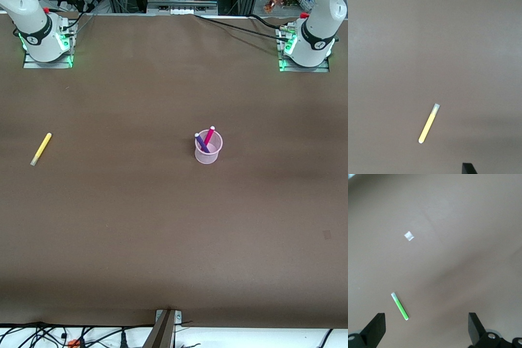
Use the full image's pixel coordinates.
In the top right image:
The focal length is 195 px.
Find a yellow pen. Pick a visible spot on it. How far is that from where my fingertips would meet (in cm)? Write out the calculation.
Where the fingertips would meet: pixel (406, 167), depth ~ 16.4 cm
Yellow pen: pixel (428, 123), depth ~ 59.7 cm
Ahead = object depth - fingertip depth = 59.7 - 16.4 = 43.3 cm
Right of the fingertips ~ 4.0 cm
Down from the fingertips ~ 2.3 cm
Distance = sqrt(ahead**2 + right**2 + down**2) = sqrt(43.3**2 + 4.0**2 + 2.3**2) = 43.5 cm
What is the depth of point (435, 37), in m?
0.562
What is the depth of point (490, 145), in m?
0.608
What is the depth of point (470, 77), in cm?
57.8
